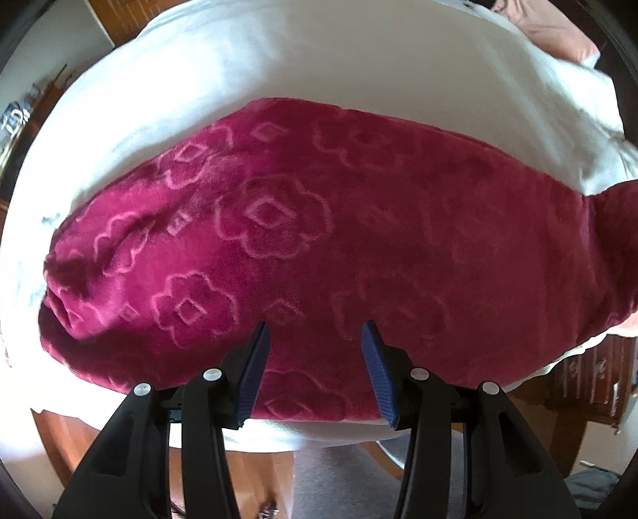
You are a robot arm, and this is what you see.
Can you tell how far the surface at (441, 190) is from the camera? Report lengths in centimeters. 18.1
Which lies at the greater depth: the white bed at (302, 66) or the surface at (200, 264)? white bed at (302, 66)
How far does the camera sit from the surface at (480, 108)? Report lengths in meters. 0.233
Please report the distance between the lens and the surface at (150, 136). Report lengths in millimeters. 254
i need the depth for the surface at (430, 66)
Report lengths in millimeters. 243
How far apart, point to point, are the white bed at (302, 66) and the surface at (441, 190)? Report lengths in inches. 9.2
